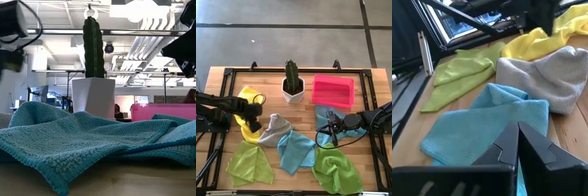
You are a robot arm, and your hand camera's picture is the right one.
1. How big is the gap between the gripper tips and the blue towels located at column 487, row 114? In cm, please. Leave out the unit.
19.8
